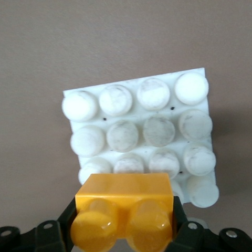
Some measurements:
In camera coordinates, the yellow block seen at (124, 210) has a depth of 12.6 centimetres.
The distance from the camera to the point at (54, 15) is 18.3 centimetres.
The distance between the lens and the point at (219, 104) is 18.4 centimetres.
In camera coordinates, the point at (224, 244) has a depth of 9.7 centimetres.
